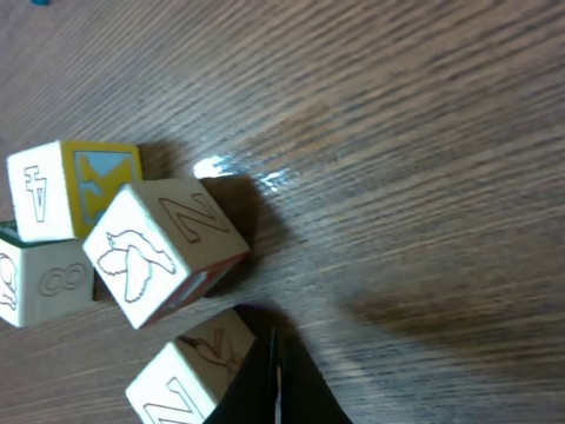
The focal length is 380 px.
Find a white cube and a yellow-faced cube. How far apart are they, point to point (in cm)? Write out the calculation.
White cube: at (24, 277), depth ≈ 13.0 cm
Yellow-faced cube: at (54, 187), depth ≈ 11.4 cm
Gap in the image plane ≈ 3.6 cm
Depth gap = 13.0 − 11.4 = 1.6 cm
Distance = √(gap in the image plane² + depth gap²) = √(3.6² + 1.6²) = 3.9 cm
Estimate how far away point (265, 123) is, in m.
0.11
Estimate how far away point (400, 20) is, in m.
0.09
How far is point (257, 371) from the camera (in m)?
0.07
